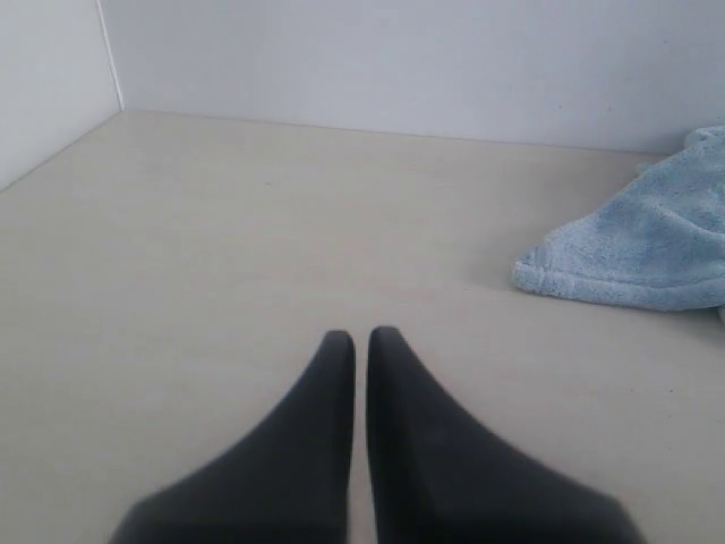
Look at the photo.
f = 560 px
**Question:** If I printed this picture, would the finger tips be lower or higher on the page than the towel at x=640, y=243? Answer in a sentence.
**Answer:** In the picture, the finger tips appear lower than the towel at x=640, y=243.

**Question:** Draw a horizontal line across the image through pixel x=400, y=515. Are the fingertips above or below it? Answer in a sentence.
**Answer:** In the image, the fingertips are above pixel x=400, y=515.

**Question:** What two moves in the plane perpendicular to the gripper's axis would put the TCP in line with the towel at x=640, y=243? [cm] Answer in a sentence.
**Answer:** The sideways and vertical offset from the gripper's axis to the towel at x=640, y=243 is 22.5 centimetres to the right and 8.5 centimetres down.

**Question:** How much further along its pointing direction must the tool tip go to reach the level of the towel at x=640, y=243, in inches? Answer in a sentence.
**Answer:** The fingertips would draw level with the towel at x=640, y=243 after a forward move of 12.9 inches.

